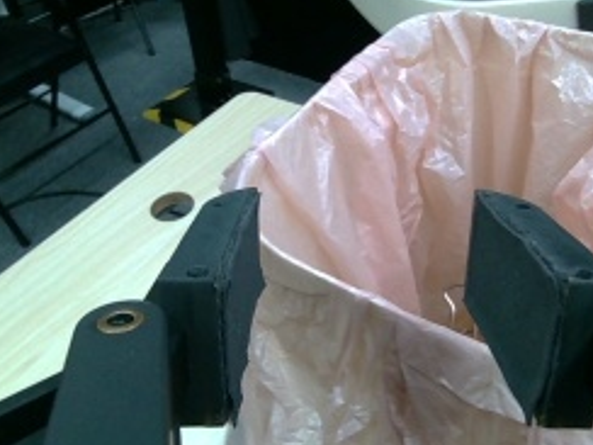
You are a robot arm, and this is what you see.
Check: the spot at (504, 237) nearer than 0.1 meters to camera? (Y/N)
Y
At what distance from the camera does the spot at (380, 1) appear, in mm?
355 millimeters
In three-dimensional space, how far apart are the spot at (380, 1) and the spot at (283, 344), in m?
0.282 meters
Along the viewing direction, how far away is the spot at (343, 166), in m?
0.191 meters
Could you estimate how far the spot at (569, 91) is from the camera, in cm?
21.9 centimeters
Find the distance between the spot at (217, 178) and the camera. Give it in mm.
641 millimeters
